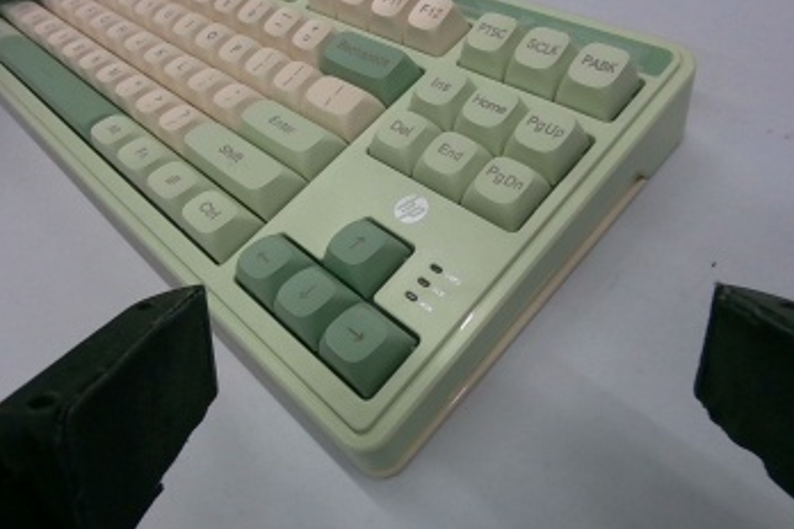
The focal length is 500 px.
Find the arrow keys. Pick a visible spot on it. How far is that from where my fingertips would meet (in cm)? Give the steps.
Where the fingertips would meet: pixel (446, 295), depth ≈ 11.2 cm
Arrow keys: pixel (318, 290), depth ≈ 12.6 cm
Ahead = object depth - fingertip depth = 12.6 - 11.2 = 1.4 cm
Right of the fingertips ≈ -3.1 cm
Down from the fingertips ≈ 0.0 cm
Distance = √(ahead² + right² + down²) = √(1.4² + (-3.1)² + 0.0²) = 3.4 cm
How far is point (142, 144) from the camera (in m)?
0.177
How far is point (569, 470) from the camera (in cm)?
11.9
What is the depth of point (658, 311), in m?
0.137
